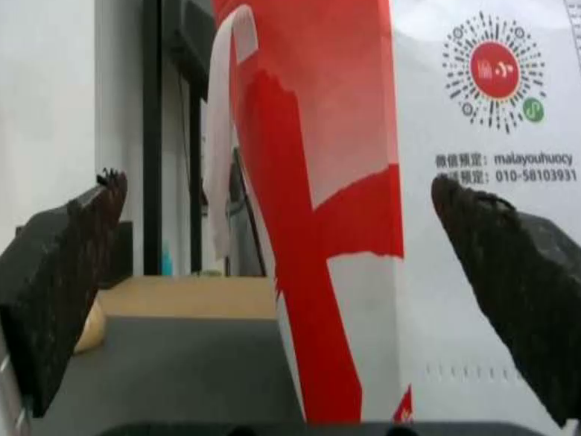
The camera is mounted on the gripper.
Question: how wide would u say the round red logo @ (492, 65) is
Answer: 2.3 cm.

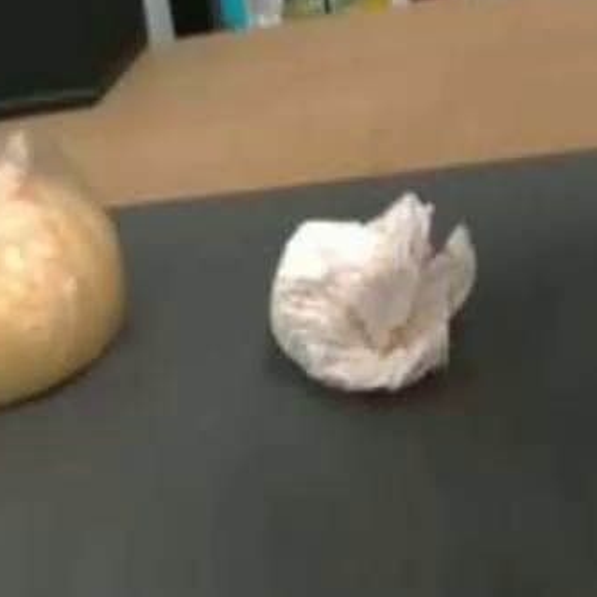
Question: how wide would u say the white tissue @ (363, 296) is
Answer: 5.6 cm.

